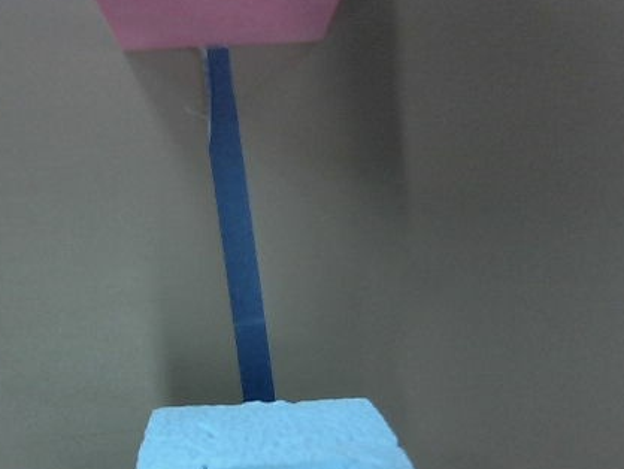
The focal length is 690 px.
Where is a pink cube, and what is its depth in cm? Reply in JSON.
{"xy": [158, 6], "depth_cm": 16.8}
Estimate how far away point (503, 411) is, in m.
0.21
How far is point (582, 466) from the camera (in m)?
0.22
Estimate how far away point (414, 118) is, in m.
0.20
